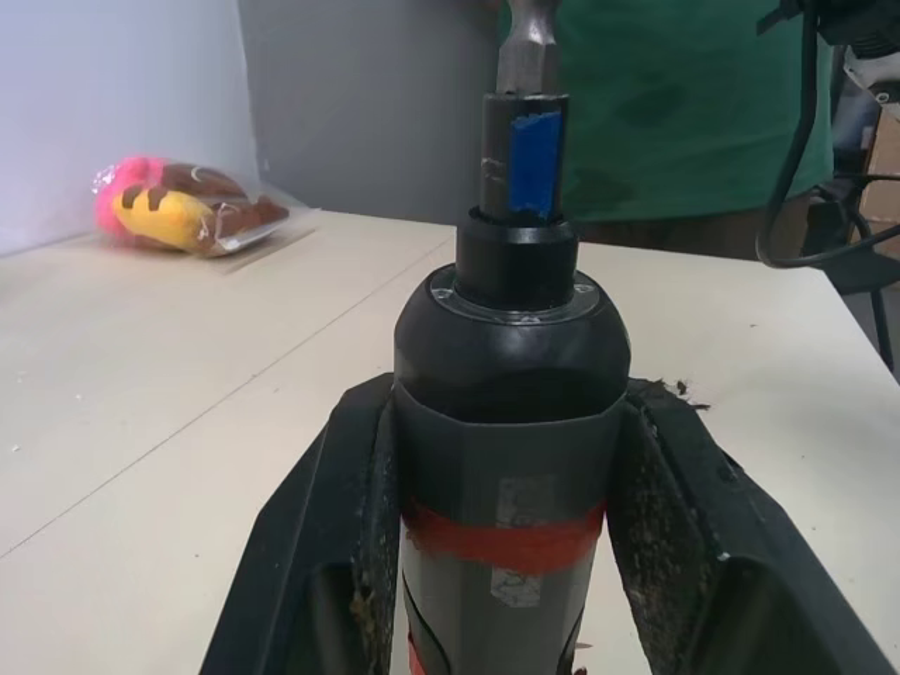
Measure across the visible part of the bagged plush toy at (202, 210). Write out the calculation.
Real size ≈ 21.2 cm
Endpoints: (96, 193), (279, 223)
Size in the image = √((279 - 96)² + (223 - 193)²) = 185 px
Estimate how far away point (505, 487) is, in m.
0.074
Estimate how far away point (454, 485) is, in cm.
7.6
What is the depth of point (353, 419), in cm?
7.6
